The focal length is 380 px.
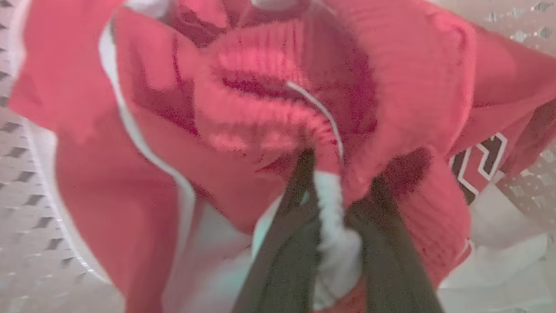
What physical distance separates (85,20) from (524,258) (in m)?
0.232

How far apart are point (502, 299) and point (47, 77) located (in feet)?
0.786

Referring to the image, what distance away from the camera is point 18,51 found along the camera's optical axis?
209mm

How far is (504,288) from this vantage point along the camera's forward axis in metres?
0.165

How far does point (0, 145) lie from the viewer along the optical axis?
0.212 metres

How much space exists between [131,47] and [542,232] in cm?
19.5

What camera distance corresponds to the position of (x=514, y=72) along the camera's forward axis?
149 millimetres

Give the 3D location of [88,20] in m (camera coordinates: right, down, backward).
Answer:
(-0.088, -0.064, -0.187)

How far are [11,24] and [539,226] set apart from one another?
27.1 centimetres

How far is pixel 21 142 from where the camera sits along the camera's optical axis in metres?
0.224

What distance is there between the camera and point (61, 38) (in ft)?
0.642

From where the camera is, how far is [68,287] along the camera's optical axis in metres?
0.229

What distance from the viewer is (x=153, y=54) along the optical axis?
0.519 feet

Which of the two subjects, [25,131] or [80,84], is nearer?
[80,84]

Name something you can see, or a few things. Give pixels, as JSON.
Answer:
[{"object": "clothes", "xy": [396, 43]}]

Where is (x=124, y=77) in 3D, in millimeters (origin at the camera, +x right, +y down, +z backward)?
(-59, -31, -157)
